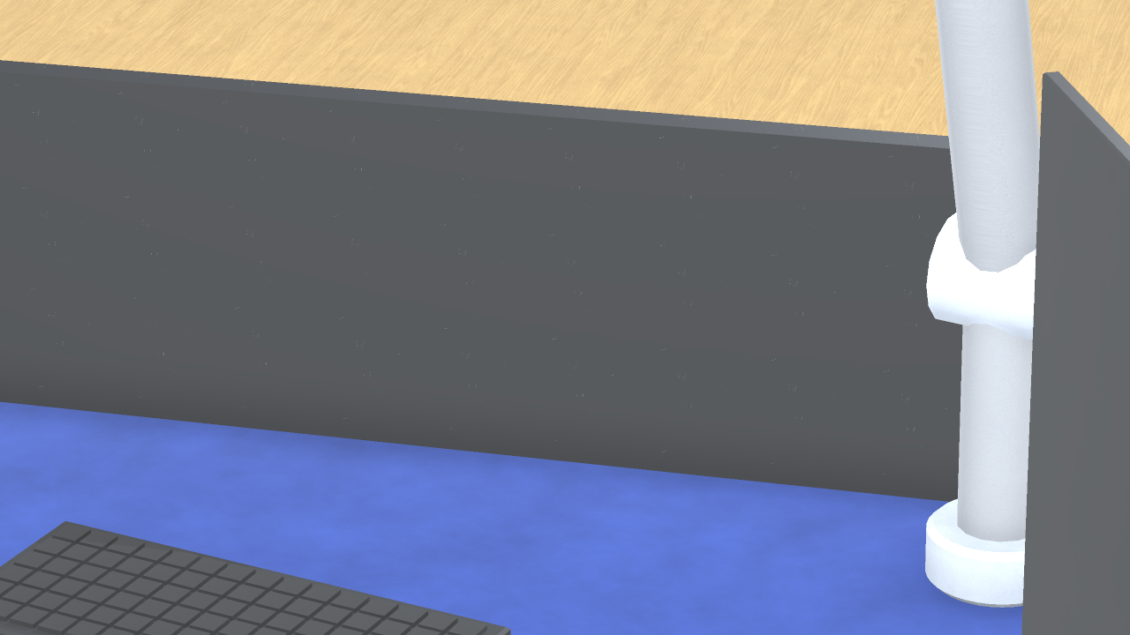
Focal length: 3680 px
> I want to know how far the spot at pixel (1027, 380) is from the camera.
approximately 2.05 m
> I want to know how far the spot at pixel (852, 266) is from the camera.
approximately 2.17 m
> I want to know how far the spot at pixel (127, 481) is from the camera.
approximately 2.26 m
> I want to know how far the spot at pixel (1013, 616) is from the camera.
approximately 2.08 m
